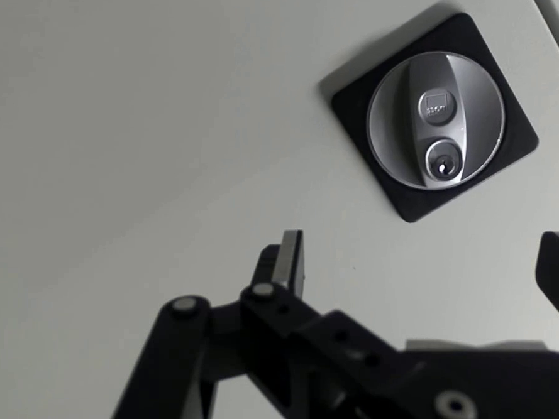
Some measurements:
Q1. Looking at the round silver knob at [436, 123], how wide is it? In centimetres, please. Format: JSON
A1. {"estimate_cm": 7.4}

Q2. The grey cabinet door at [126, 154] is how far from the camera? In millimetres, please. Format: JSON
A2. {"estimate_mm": 245}

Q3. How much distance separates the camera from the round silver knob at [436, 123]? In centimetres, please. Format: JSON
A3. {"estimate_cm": 22.5}

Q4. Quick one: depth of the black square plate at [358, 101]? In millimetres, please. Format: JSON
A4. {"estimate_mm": 236}

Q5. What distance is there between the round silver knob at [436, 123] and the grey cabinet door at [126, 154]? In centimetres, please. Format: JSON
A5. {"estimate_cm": 17.4}

